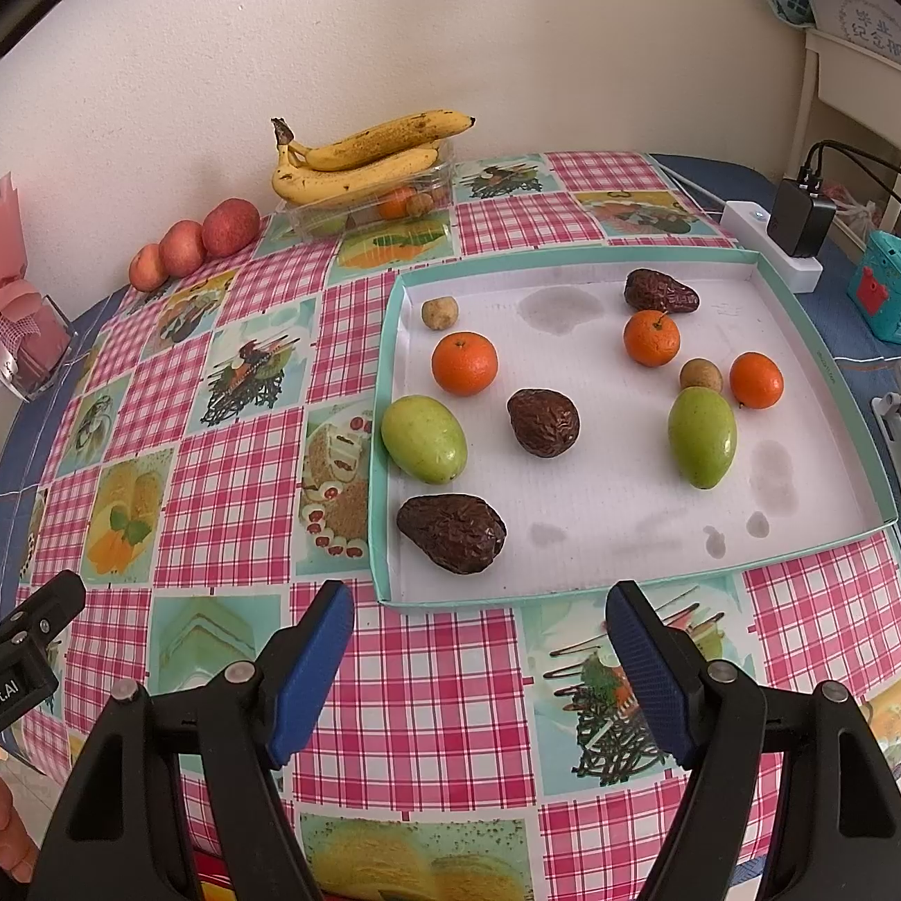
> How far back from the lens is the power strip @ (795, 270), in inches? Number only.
10.3
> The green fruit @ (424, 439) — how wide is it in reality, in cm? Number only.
4.0
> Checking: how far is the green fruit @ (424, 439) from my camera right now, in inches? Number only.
8.3
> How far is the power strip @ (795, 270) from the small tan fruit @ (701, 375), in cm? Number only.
19.3
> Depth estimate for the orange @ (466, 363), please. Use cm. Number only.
23.5
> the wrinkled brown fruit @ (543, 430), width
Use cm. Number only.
3.5
